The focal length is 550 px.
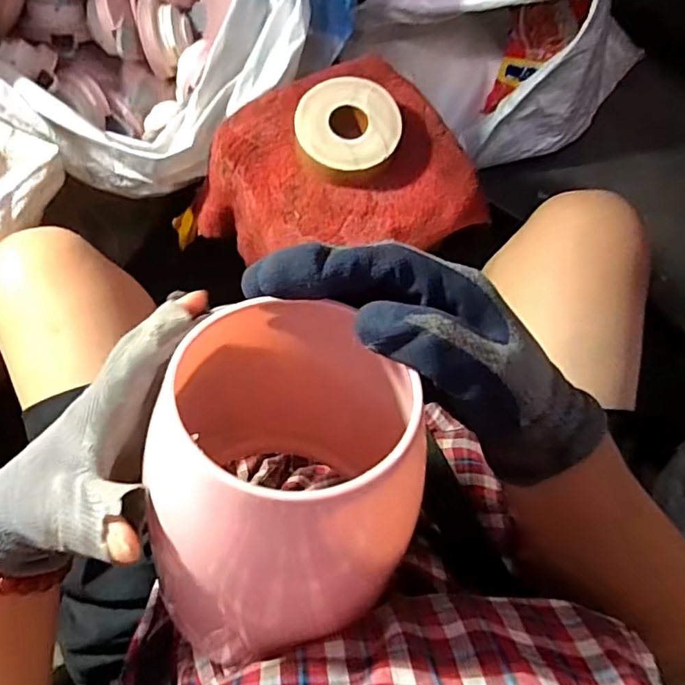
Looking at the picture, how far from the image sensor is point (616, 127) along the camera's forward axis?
1.346m

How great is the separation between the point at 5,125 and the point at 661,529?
62.7 cm

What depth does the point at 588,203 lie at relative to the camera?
454 millimetres

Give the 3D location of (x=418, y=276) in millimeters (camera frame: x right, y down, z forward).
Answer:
(31, -28, 237)

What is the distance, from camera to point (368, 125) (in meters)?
0.526

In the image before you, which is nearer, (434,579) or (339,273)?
(339,273)

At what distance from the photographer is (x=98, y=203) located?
81.2 cm

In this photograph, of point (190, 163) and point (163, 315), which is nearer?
point (163, 315)

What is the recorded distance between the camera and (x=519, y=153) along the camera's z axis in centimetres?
94.8

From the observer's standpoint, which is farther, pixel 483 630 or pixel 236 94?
pixel 236 94

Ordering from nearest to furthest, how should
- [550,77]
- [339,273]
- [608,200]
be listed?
[339,273] < [608,200] < [550,77]

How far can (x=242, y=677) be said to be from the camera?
240 millimetres

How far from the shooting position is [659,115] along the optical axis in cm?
129.6

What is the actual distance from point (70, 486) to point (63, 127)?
0.427 m

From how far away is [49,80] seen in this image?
0.542 meters

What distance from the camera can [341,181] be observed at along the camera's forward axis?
0.535 metres

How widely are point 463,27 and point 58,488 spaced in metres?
1.006

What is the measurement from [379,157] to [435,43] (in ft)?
1.942

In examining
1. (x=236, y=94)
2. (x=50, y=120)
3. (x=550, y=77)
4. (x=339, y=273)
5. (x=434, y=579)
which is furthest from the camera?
(x=550, y=77)

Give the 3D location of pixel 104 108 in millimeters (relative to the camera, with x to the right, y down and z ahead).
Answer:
(-274, -267, 605)

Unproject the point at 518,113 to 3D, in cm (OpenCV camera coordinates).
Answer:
(26.0, -34.7, 86.4)

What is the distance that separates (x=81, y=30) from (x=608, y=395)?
0.671m

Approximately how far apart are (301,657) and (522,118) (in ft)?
2.786
